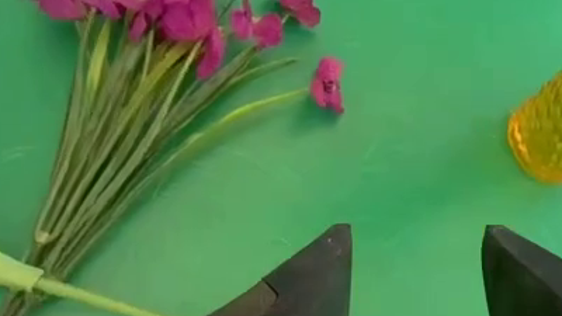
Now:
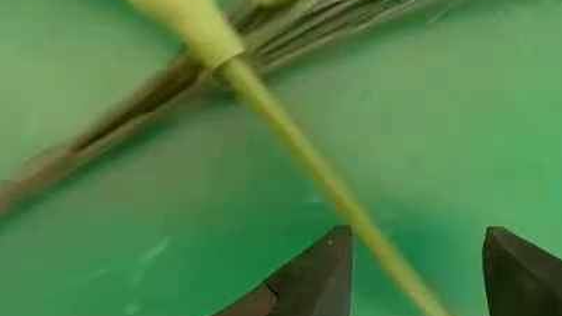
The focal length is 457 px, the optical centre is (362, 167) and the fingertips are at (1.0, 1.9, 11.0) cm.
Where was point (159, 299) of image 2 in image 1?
out of view
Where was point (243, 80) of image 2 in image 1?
[53, 287]
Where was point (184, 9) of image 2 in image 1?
out of view
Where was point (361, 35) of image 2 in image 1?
[115, 224]
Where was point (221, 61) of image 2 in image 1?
[33, 283]
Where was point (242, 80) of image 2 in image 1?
[52, 287]
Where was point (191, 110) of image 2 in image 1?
out of view
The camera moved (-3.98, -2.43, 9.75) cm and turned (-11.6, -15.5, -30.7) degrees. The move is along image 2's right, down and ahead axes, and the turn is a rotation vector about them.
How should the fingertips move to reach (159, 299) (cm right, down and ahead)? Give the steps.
Match in image 1: out of view, so can't triangulate
Depth ≈ 10.3 cm
Right of the camera = (x − centre x) × depth ÷ focal length = (159 − 362) × 10.3 ÷ 457 = -4.6 cm
Down from the camera = (y − centre y) × depth ÷ focal length = (299 − 167) × 10.3 ÷ 457 = 3.0 cm
Offset = (right, down, depth) − fingertips = (-4.6, 3.0, 10.3) − (1.0, 1.9, 11.0) = (-5.6, 1.1, -0.7) cm
Is that point where the fingertips would close? no
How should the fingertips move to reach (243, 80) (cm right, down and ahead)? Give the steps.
Match in image 1: (53, 287)
Lens distortion: small, but the point shifts too little to triangulate reliably
Depth ≈ 10.2 cm
Right of the camera = (x − centre x) × depth ÷ focal length = (243 − 362) × 10.2 ÷ 457 = -2.7 cm
Down from the camera = (y − centre y) × depth ÷ focal length = (80 − 167) × 10.2 ÷ 457 = -1.9 cm
Offset = (right, down, depth) − fingertips = (-2.7, -1.9, 10.2) − (1.0, 1.9, 11.0) = (-3.7, -3.8, -0.8) cm
Is that point where the fingertips would close? no
